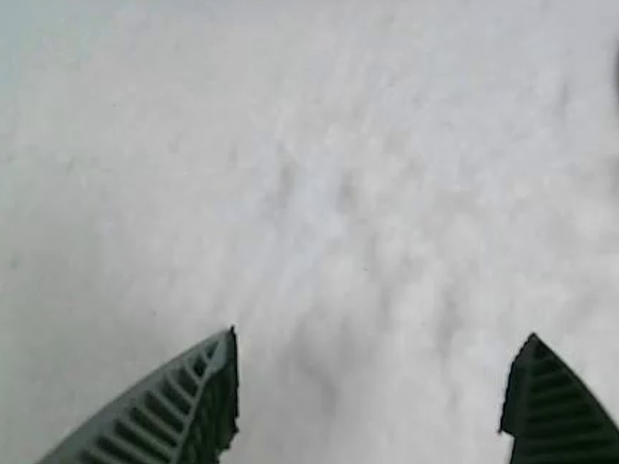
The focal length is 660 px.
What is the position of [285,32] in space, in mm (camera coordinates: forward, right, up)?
(207, -8, 63)

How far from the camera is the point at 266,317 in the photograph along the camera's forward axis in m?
0.168

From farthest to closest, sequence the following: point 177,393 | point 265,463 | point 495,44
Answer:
1. point 495,44
2. point 265,463
3. point 177,393

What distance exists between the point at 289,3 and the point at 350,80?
0.121 ft

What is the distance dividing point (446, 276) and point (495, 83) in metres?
0.062

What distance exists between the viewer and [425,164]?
0.601ft

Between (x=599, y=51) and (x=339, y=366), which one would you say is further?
(x=599, y=51)

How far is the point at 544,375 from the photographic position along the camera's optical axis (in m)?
0.113

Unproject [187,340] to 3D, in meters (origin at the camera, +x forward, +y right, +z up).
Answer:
(0.167, -0.031, -0.028)

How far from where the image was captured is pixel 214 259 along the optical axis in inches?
6.92

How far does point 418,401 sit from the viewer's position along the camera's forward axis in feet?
0.514

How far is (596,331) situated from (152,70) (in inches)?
5.71

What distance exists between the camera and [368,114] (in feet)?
0.628

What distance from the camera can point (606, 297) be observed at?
0.164 m

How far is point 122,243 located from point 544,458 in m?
0.123

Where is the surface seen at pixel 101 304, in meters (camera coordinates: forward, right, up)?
(0.173, -0.055, -0.019)

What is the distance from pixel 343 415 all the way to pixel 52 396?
0.238 feet

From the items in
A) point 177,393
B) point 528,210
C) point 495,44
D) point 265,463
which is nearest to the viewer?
point 177,393

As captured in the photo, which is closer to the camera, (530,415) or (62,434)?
(530,415)

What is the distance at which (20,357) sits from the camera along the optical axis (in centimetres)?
16.8

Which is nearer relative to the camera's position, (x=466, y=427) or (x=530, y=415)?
(x=530, y=415)

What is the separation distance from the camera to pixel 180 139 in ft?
0.633
